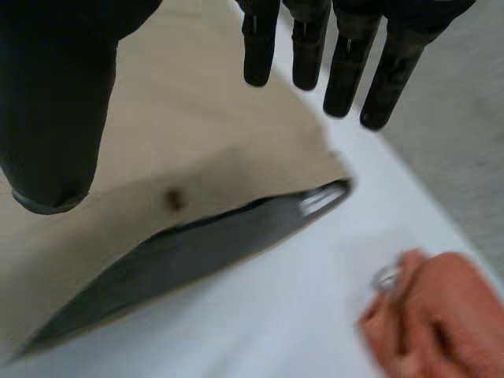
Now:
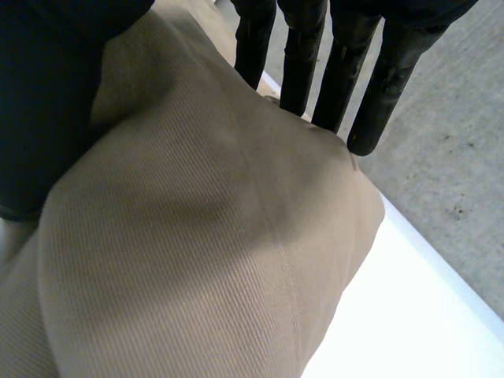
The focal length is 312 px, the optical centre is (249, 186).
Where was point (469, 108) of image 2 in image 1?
out of view
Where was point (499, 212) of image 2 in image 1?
[427, 87]
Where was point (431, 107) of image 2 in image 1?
out of view
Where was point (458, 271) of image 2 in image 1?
[389, 143]
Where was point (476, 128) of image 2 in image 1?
out of view
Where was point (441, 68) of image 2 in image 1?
out of view
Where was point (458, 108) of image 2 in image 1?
out of view
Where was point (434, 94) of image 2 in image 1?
out of view
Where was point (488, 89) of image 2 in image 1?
out of view
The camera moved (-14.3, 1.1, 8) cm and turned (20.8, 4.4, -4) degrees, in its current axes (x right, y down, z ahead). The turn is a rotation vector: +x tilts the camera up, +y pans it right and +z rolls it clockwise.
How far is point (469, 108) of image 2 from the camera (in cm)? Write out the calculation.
Same point in image 1: out of view, so can't triangulate
Depth ≈ 54.0 cm
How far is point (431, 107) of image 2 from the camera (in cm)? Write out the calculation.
Same point in image 1: out of view, so can't triangulate
Depth ≈ 57.2 cm
